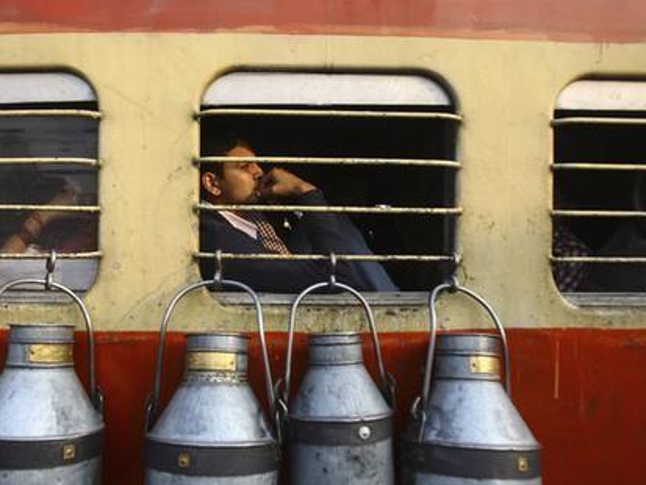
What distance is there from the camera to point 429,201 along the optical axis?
2314 millimetres

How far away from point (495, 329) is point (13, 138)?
1592mm

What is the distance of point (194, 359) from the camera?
5.03 ft

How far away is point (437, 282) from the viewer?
6.55 feet

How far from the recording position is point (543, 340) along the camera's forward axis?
6.20 ft

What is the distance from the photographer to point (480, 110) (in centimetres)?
188

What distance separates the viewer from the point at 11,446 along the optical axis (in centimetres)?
136

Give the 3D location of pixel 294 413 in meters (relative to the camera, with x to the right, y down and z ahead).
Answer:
(-0.08, 0.47, 1.61)

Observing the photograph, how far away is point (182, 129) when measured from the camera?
1.73 meters

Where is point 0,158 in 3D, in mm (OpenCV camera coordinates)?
(-983, -256, 1689)

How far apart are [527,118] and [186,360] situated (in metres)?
1.25

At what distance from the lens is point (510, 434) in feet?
5.31

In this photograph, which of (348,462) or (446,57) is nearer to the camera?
(348,462)

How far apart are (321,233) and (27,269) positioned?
0.94 meters

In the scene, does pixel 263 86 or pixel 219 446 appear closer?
pixel 219 446

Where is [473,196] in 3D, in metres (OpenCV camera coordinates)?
(0.45, -0.14, 1.87)

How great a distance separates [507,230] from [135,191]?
1131mm

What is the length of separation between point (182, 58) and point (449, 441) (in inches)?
51.8

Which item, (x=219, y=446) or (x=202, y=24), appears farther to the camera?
(x=202, y=24)

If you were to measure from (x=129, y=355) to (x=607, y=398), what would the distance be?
1.46 metres

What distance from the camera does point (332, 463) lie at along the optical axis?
5.06 feet
